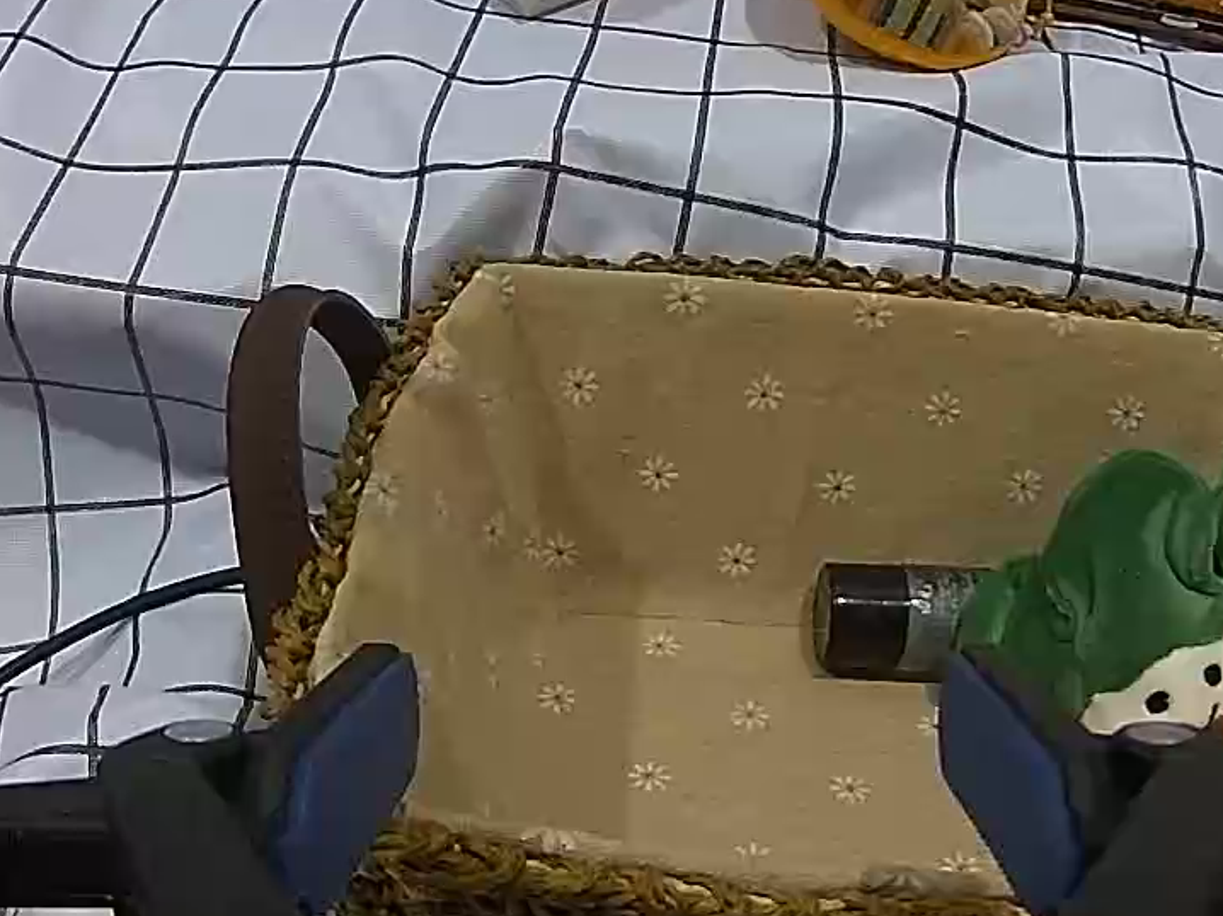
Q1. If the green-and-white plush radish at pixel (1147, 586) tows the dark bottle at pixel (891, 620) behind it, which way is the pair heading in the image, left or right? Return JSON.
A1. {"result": "right"}

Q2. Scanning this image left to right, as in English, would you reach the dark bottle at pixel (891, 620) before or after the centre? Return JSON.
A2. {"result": "after"}

